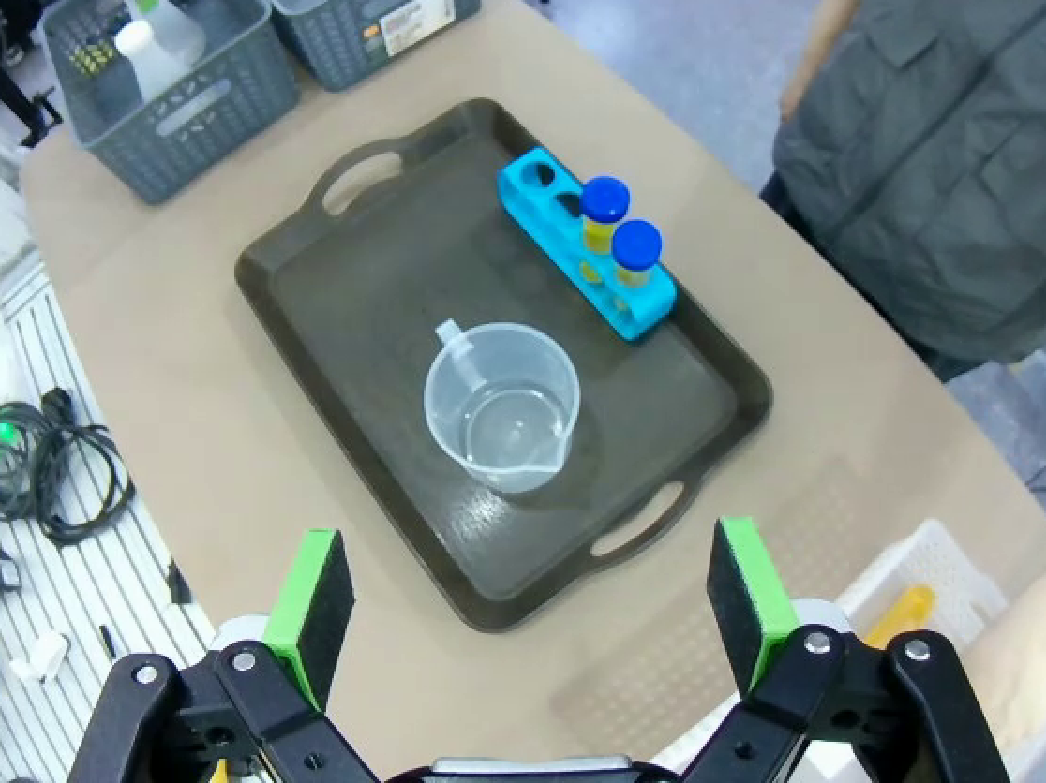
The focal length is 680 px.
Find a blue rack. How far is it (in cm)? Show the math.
Position in the image: (538, 192)
Edges: (513, 162), (659, 320)
Size in pixels = √((659 − 513)² + (320 − 162)²) = 215 px
Actual size ≈ 17.4 cm
Distance from the camera = focal length × actual size / size in pixels = 680 × 17.4 / 215 = 55.0 cm
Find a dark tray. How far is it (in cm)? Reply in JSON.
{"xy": [351, 291], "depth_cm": 57.3}
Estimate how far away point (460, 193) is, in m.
0.599
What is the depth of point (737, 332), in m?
0.538
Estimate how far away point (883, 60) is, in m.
0.482
